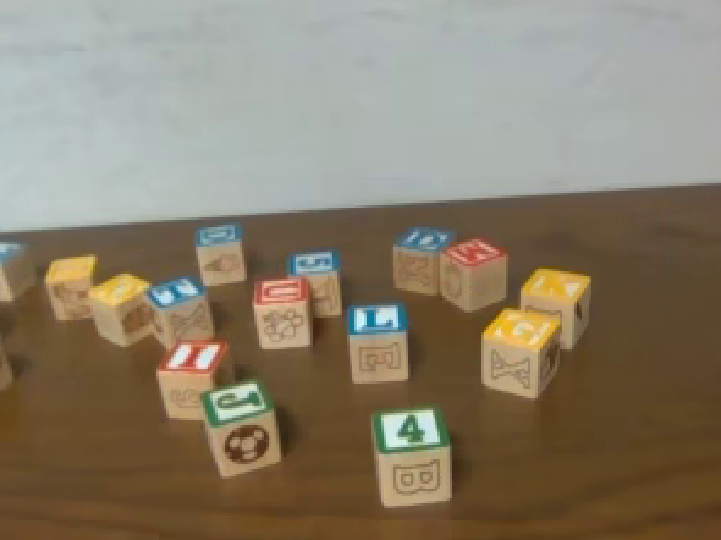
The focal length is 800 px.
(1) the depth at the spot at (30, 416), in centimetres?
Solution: 41.1cm
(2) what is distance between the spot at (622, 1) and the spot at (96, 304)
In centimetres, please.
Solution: 39.8cm
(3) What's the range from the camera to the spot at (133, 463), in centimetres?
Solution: 37.2cm
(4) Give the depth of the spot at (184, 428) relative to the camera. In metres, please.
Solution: 0.393m
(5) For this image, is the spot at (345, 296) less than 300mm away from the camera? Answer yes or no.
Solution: no
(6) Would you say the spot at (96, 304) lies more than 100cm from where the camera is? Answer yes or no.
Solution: no
